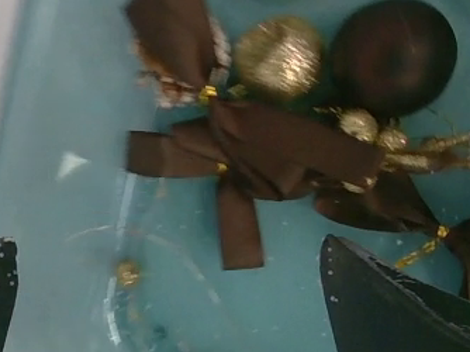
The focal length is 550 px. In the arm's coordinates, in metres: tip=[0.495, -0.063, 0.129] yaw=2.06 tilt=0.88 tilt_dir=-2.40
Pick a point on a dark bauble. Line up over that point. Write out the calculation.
Dark bauble: pixel (393, 54)
Spot straight below the gripper: (238, 215)
Gap right in the picture ~ 0.064 m
Gap up in the picture ~ 0.062 m
Picture right, in the arm's axes = (cos(yaw), sin(yaw)) = (cos(2.06), sin(2.06)) = (-0.470, 0.883)
Picture up, in the arm's axes = (-sin(yaw), cos(yaw)) = (-0.883, -0.470)
Move = gap right * picture right + gap up * picture up = 0.064 * (-0.470, 0.883) + 0.062 * (-0.883, -0.470) = (-0.085, 0.027) m
Target = tip + move = (0.495, -0.063) + (-0.085, 0.027) = (0.410, -0.036) m
Distance to move = sqrt((-0.085)**2 + 0.027**2) = 0.089 m
Lined up to begin with (within 0.02 m)? 0.089 >= 0.02, so no
